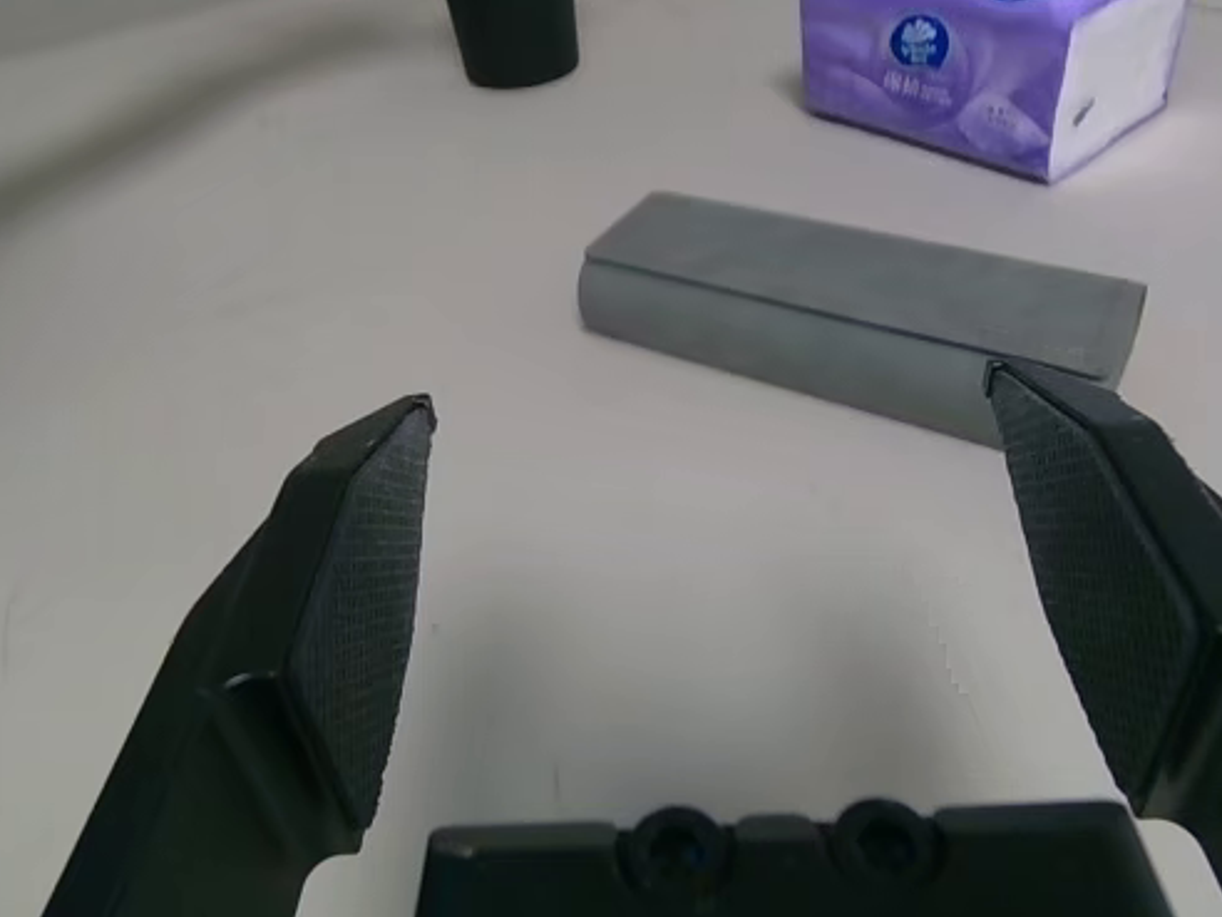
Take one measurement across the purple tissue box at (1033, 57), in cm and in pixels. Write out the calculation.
True size ≈ 14.6 cm
Endpoints: (802, 32), (1170, 72)
Size in pixels = √((1170 - 802)² + (72 - 32)²) = 370 px
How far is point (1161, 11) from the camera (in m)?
0.36
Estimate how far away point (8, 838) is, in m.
0.19
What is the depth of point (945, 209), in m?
0.35
